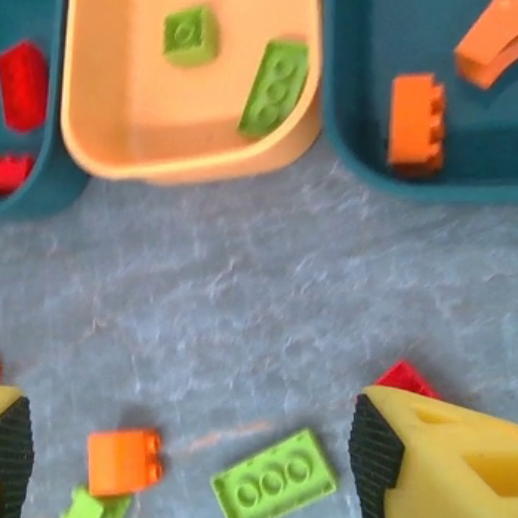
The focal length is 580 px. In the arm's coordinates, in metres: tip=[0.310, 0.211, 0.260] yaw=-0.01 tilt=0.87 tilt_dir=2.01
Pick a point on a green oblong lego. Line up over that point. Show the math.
Green oblong lego: pixel (286, 477)
Where the gripper would land: (404, 384)
Error right in the image ≈ -0.063 m
Error up in the image ≈ -0.047 m
Image right, in the arm's axes = (cos(yaw), sin(yaw)) = (cos(-0.01), sin(-0.01)) = (1.000, -0.010)
Image up, in the arm's axes = (-sin(yaw), cos(yaw)) = (0.010, 1.000)
Move = error right × image right + error up × image up = -0.063 × (1.000, -0.010) + (-0.047) × (0.010, 1.000) = (-0.063, -0.046) m
Goal = tip + move = (0.310, 0.211) + (-0.063, -0.046) = (0.247, 0.165) m
Length of the move = √((-0.063)² + (-0.046)²) = 0.078 m
Lined up before moving (within 0.02 m)? 0.078 ≥ 0.02, so no
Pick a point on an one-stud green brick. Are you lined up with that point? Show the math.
One-stud green brick: pixel (190, 33)
Where the gripper would land: (404, 384)
Error right in the image ≈ -0.109 m
Error up in the image ≈ 0.227 m
Image right, in the arm's axes = (cos(yaw), sin(yaw)) = (cos(-0.01), sin(-0.01)) = (1.000, -0.010)
Image up, in the arm's axes = (-sin(yaw), cos(yaw)) = (0.010, 1.000)
Move = error right × image right + error up × image up = -0.109 × (1.000, -0.010) + 0.227 × (0.010, 1.000) = (-0.107, 0.228) m
Goal = tip + move = (0.310, 0.211) + (-0.107, 0.228) = (0.203, 0.439) m
Length of the move = √((-0.107)² + 0.228²) = 0.252 m
Lined up (within 0.02 m)? 0.252 ≥ 0.02, so no
